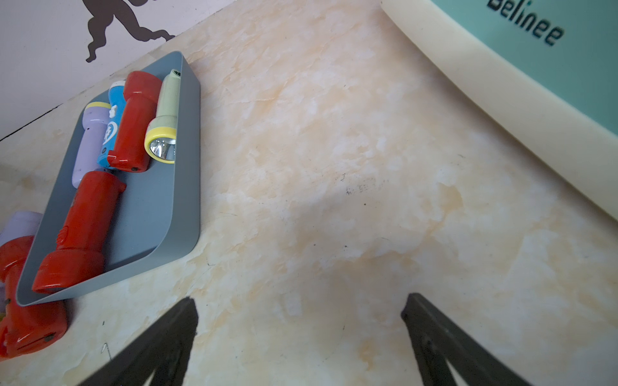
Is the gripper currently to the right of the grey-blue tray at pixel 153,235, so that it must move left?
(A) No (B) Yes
(B) Yes
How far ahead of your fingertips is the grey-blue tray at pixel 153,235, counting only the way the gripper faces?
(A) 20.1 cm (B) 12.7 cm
(B) 12.7 cm
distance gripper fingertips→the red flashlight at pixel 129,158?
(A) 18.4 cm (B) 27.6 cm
(B) 27.6 cm
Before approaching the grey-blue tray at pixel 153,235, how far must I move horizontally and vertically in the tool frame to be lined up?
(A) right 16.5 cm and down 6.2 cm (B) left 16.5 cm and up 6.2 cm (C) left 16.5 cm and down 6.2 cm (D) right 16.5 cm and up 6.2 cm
(C) left 16.5 cm and down 6.2 cm
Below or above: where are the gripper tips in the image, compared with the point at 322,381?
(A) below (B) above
(B) above
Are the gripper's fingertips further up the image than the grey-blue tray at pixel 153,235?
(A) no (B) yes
(A) no
